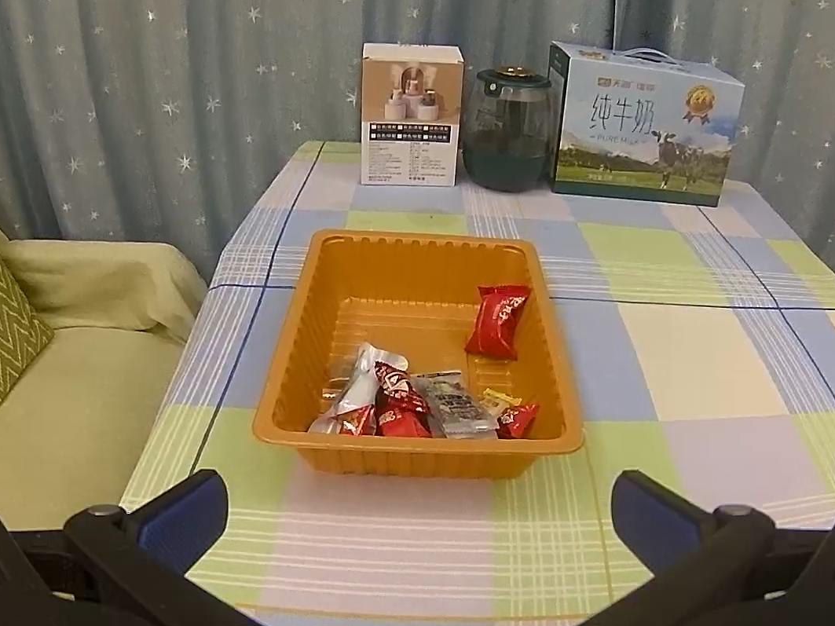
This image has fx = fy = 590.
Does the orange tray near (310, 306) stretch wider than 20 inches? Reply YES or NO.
NO

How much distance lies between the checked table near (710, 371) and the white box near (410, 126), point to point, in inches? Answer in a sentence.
I get 19.3 inches.

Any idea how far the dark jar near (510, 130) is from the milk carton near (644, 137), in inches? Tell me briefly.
Somewhere around 7.7 inches.

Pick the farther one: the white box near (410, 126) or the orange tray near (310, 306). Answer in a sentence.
That's the white box.

